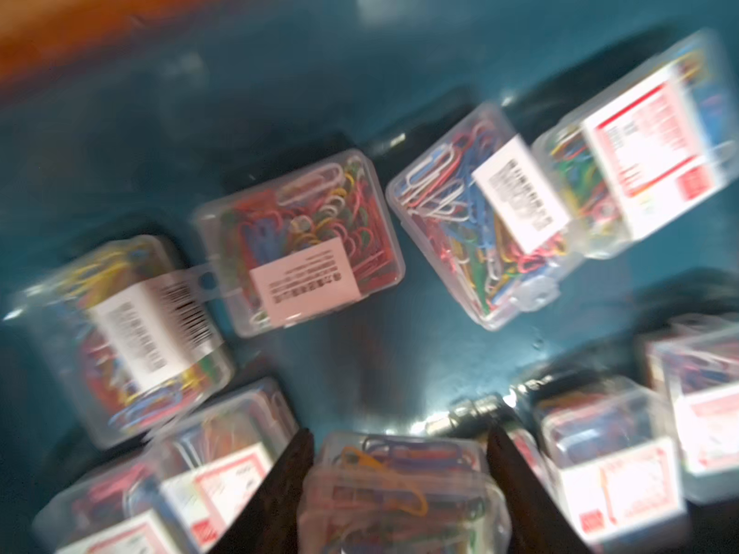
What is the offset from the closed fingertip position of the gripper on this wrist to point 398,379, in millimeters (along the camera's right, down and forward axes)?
(4, -1, 55)

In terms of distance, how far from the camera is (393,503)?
67mm

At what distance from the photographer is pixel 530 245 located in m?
0.111

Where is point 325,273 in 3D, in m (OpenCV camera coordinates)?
(-0.016, -0.001, 0.121)

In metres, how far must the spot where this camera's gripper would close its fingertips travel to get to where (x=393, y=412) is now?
0.060

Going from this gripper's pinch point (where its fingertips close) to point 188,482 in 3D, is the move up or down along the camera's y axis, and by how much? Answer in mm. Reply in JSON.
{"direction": "down", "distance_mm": 32}

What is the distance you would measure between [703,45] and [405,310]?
0.145 metres

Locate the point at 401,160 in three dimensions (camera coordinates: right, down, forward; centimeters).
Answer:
(1.4, -4.7, 13.1)

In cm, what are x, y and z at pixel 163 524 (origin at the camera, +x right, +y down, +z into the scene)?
(-8.5, 9.7, 14.4)

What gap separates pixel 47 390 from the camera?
15.9cm

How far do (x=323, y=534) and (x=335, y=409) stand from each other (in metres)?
0.091

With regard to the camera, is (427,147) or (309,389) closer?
(427,147)

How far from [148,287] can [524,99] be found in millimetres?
167

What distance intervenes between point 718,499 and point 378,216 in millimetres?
201

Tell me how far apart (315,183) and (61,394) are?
15.1 centimetres

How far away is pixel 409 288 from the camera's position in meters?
0.143

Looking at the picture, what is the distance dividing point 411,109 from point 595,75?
3.01 inches

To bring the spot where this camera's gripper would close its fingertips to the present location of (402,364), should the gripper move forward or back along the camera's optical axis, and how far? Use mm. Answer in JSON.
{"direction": "forward", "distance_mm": 54}

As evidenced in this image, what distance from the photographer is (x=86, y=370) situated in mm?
140

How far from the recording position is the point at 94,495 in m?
0.148

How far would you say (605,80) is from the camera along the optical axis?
11.6 centimetres

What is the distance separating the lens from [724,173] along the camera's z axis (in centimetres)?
10.0

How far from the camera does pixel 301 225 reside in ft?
0.400

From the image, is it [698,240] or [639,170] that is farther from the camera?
[698,240]
